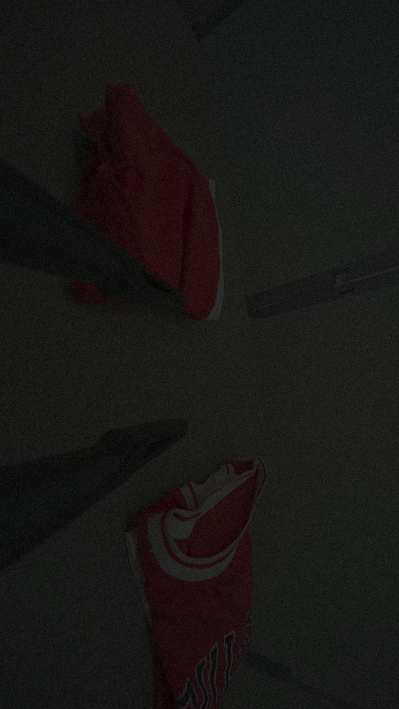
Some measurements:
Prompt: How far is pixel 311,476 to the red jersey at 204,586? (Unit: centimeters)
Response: Approximately 53.6 centimetres

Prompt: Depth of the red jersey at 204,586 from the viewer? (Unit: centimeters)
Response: Approximately 22.1 centimetres

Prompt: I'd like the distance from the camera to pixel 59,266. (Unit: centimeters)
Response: Approximately 7.0 centimetres

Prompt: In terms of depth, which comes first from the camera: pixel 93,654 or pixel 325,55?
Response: Pixel 93,654

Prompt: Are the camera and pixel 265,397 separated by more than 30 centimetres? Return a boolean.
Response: True

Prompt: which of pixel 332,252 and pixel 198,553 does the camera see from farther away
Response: Pixel 332,252

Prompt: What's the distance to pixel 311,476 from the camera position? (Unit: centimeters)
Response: Approximately 67.1 centimetres

